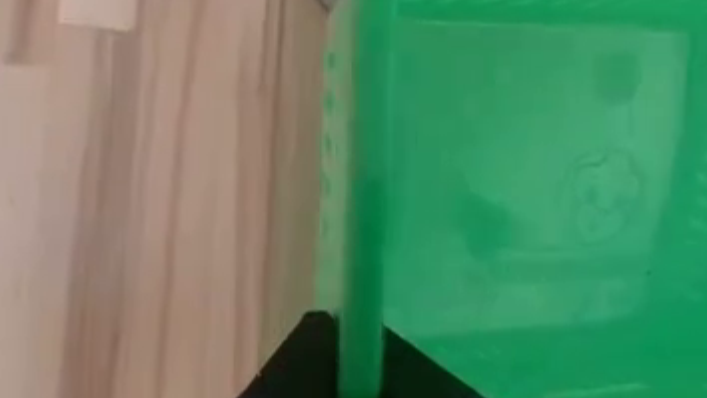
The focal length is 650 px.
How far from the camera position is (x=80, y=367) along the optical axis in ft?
1.034

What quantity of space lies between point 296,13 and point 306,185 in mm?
103

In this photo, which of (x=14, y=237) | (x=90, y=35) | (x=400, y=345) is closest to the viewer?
(x=400, y=345)

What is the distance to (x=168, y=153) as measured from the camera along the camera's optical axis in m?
0.347

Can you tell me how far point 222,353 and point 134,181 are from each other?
104mm

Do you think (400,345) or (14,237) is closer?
(400,345)

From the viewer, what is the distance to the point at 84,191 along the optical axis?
32.9 cm

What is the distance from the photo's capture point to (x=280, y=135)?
14.54 inches

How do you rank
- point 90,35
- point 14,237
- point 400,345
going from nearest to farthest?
point 400,345 < point 14,237 < point 90,35

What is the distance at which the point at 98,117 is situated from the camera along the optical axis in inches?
13.27

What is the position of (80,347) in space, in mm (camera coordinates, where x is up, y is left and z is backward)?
(-76, 141, -317)

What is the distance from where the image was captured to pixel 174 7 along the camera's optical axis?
36.0 centimetres

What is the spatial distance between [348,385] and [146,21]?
321mm

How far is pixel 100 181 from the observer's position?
0.332 m

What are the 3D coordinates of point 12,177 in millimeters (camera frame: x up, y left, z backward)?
(12, 177, -318)

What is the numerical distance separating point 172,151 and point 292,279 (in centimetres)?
9.7

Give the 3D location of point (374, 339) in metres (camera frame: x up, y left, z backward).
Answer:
(-0.018, -0.002, -0.081)

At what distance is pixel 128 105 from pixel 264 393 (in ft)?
0.994

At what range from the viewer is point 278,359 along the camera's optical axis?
8.3cm

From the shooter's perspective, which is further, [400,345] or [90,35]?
[90,35]

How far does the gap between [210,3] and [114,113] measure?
0.085 m

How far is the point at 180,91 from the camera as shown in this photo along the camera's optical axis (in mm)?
354
